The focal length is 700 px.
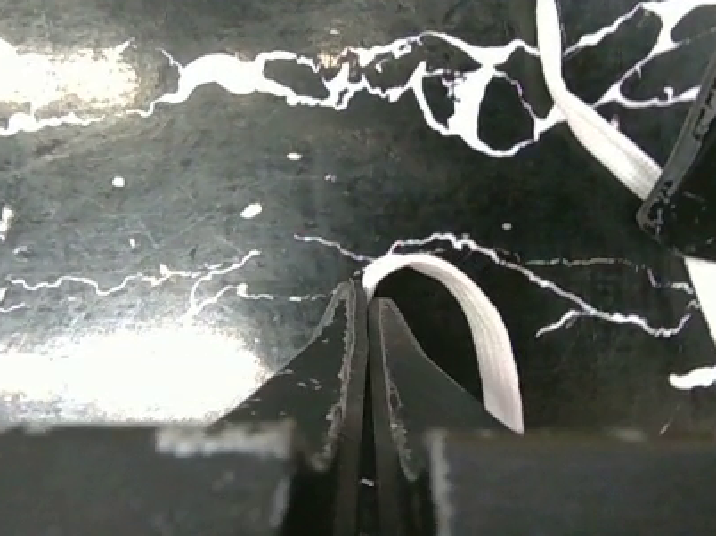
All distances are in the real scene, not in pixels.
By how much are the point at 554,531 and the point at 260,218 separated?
0.418ft

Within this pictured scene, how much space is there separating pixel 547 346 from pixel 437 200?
4.1 centimetres

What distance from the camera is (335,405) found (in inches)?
3.61

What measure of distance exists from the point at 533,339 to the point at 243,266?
66 mm

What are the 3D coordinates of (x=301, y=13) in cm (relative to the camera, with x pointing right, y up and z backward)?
(-1.3, 5.7, -15.3)

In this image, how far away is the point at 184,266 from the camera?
0.154m

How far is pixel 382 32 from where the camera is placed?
15.3 centimetres

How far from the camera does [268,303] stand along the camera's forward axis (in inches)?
6.09

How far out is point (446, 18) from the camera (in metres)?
0.153

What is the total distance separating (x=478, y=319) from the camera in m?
0.155

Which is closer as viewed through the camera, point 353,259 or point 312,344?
point 312,344

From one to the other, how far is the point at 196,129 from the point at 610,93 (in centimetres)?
9.3

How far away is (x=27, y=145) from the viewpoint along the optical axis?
15.4cm

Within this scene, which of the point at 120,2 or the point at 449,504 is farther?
the point at 120,2

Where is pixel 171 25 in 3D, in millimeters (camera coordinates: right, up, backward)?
(-41, 54, -153)

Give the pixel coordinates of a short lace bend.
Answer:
[487,316]

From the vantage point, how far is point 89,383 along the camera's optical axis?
15.5 cm

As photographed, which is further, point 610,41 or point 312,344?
point 610,41
